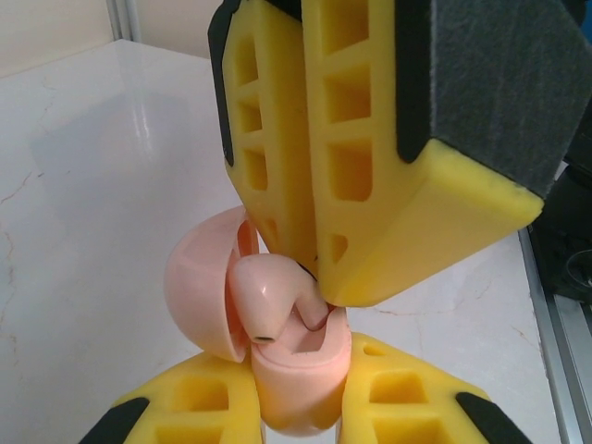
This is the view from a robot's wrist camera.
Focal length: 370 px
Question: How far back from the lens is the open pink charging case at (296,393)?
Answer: 6.5 centimeters from the camera.

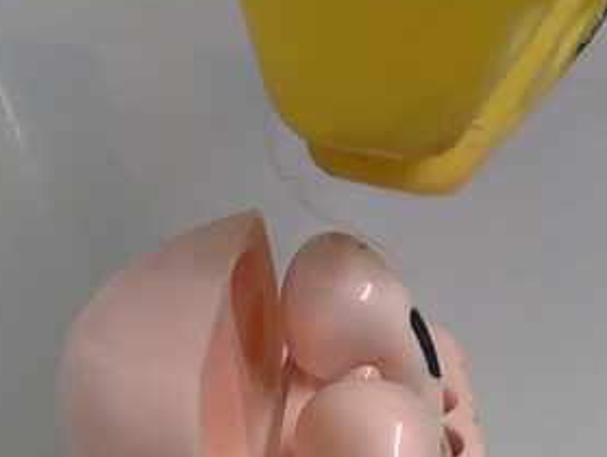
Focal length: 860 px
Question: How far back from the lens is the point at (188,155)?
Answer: 44.7 centimeters from the camera.

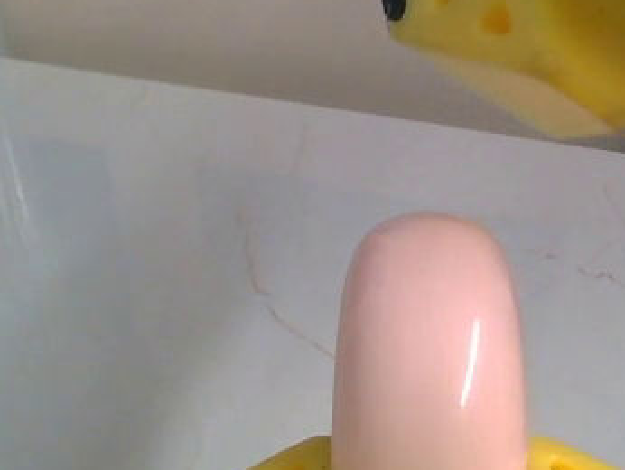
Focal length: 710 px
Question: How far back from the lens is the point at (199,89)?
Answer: 69.5 centimeters from the camera.

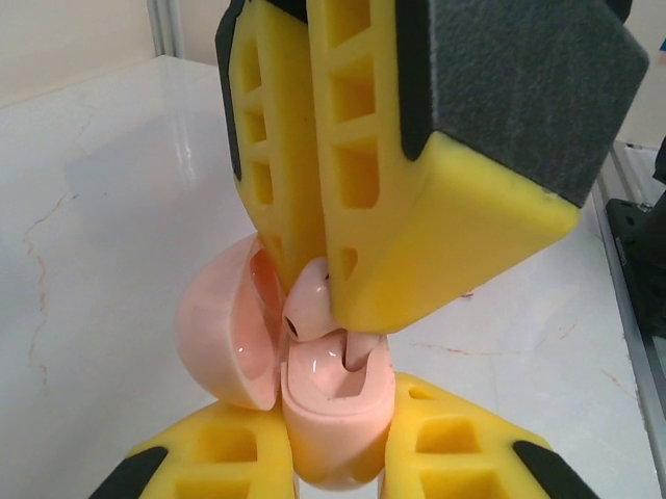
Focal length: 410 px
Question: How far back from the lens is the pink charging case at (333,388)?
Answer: 7.5 centimeters from the camera.

